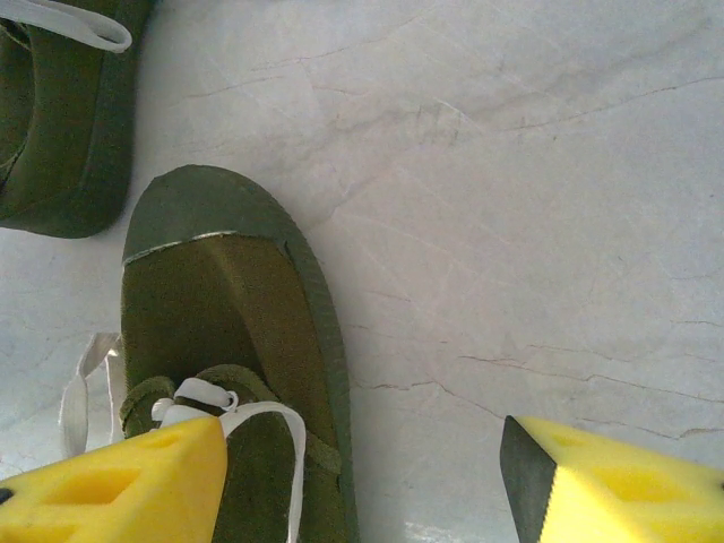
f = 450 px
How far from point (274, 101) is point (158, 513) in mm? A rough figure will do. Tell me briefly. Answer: Roughly 205mm.
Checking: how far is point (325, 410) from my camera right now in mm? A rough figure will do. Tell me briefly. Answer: Its depth is about 169mm.
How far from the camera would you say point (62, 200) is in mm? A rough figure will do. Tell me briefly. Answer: Estimated at 223mm.
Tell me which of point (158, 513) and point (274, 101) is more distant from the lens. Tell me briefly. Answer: The more distant is point (274, 101).
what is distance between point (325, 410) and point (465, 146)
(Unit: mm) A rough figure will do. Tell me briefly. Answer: Close to 124mm.
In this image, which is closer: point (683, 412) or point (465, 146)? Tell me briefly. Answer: Point (683, 412) is the nearer one.
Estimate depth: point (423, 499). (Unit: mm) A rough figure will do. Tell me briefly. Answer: Looks like 190mm.
